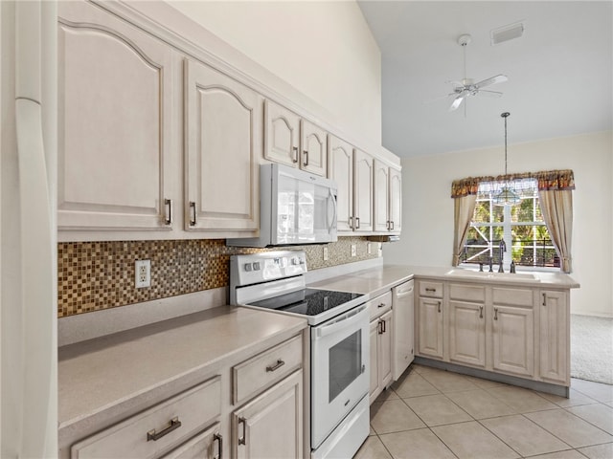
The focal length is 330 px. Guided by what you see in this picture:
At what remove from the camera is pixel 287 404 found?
1.43 metres

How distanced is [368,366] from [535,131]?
514 cm

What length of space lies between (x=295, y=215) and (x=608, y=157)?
581 centimetres

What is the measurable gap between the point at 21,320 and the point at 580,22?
444 cm

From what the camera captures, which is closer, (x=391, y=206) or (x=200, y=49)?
(x=200, y=49)

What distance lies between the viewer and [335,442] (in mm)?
1726

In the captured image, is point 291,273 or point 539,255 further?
point 539,255

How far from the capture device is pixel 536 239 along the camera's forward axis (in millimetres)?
5715

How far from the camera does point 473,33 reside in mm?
3299

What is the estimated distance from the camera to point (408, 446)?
2074 mm

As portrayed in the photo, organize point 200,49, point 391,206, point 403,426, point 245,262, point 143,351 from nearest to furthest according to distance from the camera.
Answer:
point 143,351 < point 200,49 < point 245,262 < point 403,426 < point 391,206

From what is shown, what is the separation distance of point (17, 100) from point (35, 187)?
130 mm

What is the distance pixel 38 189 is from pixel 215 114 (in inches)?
41.9

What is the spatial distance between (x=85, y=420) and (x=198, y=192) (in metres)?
0.86

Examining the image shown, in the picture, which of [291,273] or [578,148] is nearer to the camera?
[291,273]

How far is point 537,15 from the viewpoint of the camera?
9.94ft

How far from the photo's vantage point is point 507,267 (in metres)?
5.87

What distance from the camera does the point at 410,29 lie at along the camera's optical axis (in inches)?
133

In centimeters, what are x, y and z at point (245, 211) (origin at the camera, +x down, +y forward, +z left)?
(-9, 163, 30)

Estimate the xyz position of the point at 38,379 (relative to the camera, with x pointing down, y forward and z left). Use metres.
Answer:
(0.22, 0.49, 0.40)

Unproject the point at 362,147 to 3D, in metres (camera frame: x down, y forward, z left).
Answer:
(-0.73, 2.91, -0.50)

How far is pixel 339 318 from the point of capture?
1764mm

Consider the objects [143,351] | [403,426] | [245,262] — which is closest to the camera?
[143,351]
